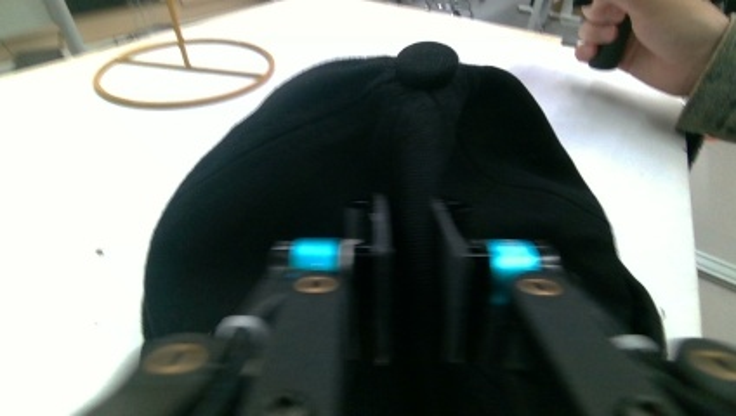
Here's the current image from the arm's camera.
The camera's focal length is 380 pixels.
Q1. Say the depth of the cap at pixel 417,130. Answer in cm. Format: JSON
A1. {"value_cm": 12.2}

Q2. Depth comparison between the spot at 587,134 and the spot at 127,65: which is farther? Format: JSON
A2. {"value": "spot at 127,65"}

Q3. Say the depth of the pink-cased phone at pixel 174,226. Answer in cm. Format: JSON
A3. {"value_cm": null}

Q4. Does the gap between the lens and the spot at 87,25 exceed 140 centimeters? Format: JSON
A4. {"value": true}

